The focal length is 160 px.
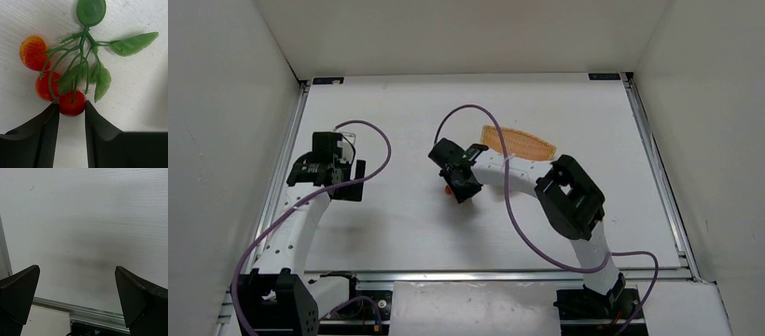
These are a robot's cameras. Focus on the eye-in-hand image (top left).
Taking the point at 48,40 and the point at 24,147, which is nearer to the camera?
the point at 24,147

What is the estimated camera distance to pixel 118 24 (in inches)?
4.60

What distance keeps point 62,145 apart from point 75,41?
0.394 ft

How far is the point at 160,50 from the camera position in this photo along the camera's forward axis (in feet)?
0.432

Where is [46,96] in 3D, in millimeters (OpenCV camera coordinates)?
(-31, 10, 129)

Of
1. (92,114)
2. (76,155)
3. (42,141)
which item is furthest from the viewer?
(76,155)

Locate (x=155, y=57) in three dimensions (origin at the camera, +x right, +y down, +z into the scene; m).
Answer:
(0.060, -0.022, 0.134)

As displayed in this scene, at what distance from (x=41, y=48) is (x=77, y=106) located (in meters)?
0.055

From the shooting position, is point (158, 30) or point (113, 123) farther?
point (113, 123)

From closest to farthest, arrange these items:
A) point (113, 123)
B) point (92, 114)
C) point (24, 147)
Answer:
point (24, 147)
point (92, 114)
point (113, 123)

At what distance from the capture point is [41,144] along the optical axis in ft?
0.234

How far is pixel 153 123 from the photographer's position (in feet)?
0.579

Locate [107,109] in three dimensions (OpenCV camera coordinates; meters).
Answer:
(0.023, 0.026, 0.158)

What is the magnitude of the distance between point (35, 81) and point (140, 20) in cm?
9.5

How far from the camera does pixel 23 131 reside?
0.074m

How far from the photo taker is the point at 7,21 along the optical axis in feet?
0.348

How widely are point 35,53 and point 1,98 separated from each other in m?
0.059

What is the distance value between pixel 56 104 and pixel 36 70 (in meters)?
0.031

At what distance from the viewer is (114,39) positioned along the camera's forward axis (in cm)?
12.2

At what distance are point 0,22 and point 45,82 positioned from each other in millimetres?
52

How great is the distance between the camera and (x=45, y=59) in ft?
0.378

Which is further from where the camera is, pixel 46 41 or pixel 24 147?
pixel 46 41

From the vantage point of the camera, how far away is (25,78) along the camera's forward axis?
13.0 cm
